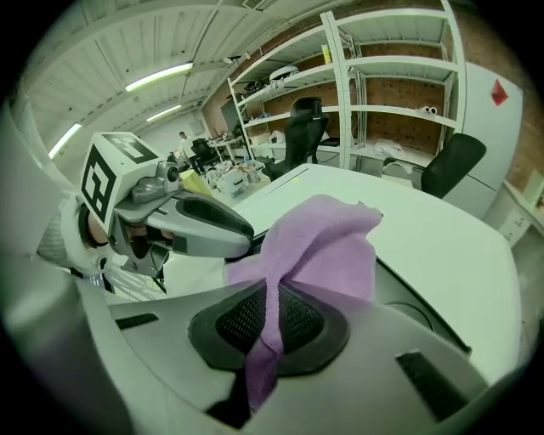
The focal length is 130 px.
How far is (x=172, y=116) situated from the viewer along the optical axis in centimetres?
383.4

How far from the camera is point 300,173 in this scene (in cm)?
45.2

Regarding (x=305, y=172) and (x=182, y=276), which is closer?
(x=182, y=276)

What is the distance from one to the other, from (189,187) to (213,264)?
1.416 m

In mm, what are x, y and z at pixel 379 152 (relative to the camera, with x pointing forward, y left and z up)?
(897, -956, 579)

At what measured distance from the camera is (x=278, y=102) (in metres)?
1.945

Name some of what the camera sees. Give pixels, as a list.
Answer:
- cloth (319, 246)

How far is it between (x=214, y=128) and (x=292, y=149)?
18.180 ft

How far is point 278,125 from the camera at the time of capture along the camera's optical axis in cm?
229.3

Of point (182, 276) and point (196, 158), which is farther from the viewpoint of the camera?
point (196, 158)

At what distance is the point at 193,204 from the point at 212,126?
21.132 ft

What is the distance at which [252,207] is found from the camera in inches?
14.43

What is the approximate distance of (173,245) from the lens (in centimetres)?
9.8

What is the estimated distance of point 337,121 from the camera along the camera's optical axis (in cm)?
148.7

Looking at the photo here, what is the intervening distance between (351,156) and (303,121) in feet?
3.974

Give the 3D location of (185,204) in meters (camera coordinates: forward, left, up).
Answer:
(0.131, 0.103, 0.014)

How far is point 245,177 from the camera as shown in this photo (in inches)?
82.44

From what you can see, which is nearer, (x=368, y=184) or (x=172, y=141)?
(x=368, y=184)
